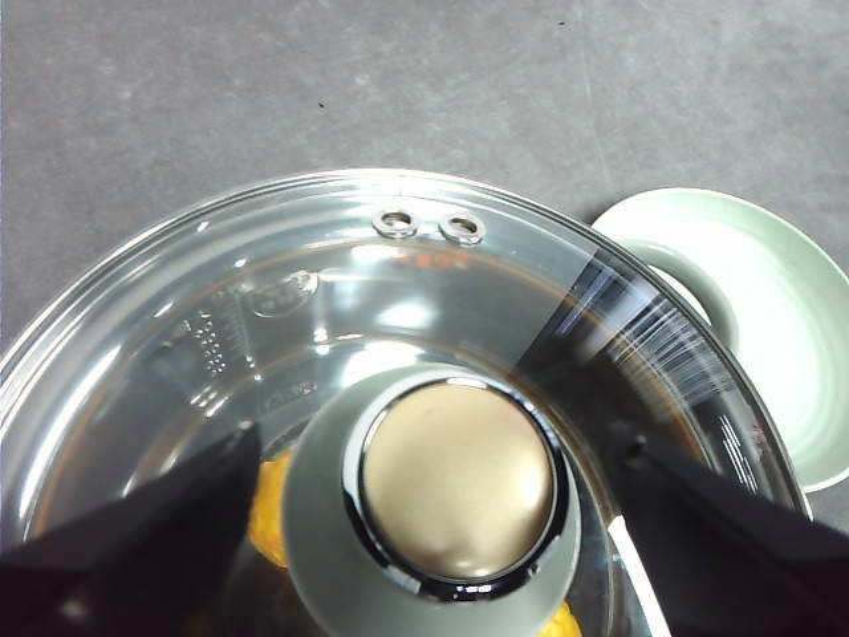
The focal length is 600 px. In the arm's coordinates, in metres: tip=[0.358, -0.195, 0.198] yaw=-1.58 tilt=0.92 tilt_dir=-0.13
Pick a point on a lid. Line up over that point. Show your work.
Lid: pixel (287, 291)
Going straight down, the gripper lands at: (434, 440)
Gap right in the image ~ -0.044 m
Gap up in the image ~ 0.075 m
Image right, in the arm's axes = (cos(yaw), sin(yaw)) = (cos(-1.58), sin(-1.58)) = (-0.009, -1.000)
Image up, in the arm's axes = (-sin(yaw), cos(yaw)) = (1.000, -0.009)
Move = gap right * image right + gap up * image up = -0.044 * (-0.009, -1.000) + 0.075 * (1.000, -0.009) = (0.075, 0.043) m
Goal = tip + move = (0.358, -0.195) + (0.075, 0.043) = (0.433, -0.152) m
Distance to move = sqrt(0.075**2 + 0.043**2) = 0.086 m
Lined up before moving (within 0.02 m)? 0.086 >= 0.02, so no
